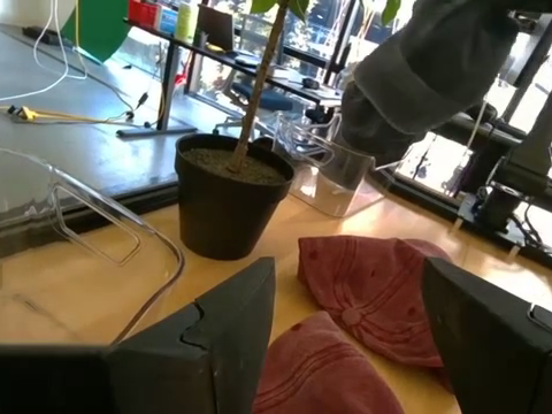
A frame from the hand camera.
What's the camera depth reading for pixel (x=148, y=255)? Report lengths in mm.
369
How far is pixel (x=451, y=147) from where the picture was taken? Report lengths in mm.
1018
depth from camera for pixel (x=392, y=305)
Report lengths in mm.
368
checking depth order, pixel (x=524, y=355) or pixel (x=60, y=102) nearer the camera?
pixel (x=524, y=355)
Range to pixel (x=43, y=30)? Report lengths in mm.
3909
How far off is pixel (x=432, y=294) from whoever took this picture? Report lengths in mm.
93
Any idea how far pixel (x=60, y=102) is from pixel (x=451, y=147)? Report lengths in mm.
2804
